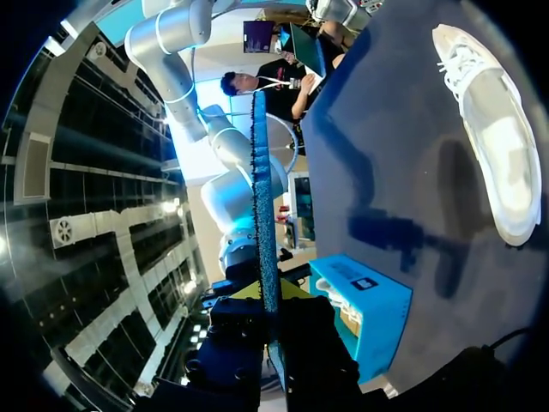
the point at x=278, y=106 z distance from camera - 1.26 meters
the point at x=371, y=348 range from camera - 0.27 meters
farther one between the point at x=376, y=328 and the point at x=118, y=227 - the point at x=118, y=227
